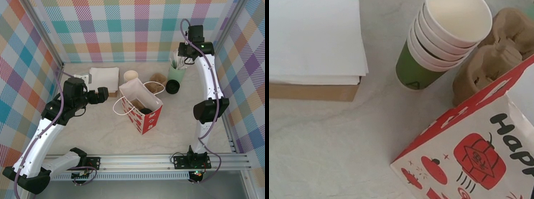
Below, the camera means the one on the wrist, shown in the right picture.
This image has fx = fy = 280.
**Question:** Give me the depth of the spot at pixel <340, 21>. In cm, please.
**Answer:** 40.7 cm.

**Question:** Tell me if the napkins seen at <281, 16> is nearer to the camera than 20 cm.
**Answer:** No.

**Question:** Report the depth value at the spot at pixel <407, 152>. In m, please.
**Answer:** 0.351 m.

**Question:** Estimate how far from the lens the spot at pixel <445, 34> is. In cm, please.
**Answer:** 31.7 cm.

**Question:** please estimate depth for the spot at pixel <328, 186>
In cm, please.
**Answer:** 37.4 cm.

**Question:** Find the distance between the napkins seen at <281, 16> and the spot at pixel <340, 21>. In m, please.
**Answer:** 0.083 m.

